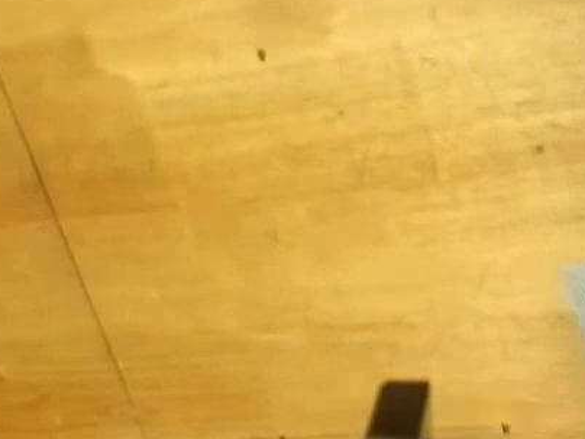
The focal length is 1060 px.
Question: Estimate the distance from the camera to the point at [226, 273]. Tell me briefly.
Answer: About 61.7 cm.

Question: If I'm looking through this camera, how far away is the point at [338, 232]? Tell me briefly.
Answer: 58.2 cm or so.

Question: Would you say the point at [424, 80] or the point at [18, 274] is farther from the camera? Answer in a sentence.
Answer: My answer is the point at [18, 274].

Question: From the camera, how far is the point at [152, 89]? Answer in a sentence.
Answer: The depth is 58.4 cm.

